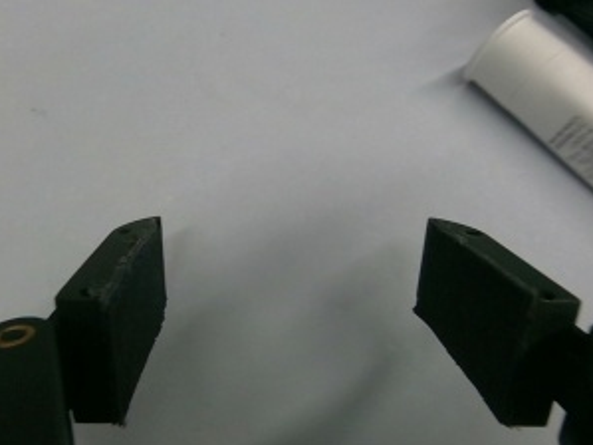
straight-line distance the white tube @ (590, 130) to the surface at (149, 14)	0.16 meters
farther item, the white tube @ (590, 130) vs the surface at (203, 52)	the surface at (203, 52)
the surface at (453, 76) distance from viewpoint	0.16 meters
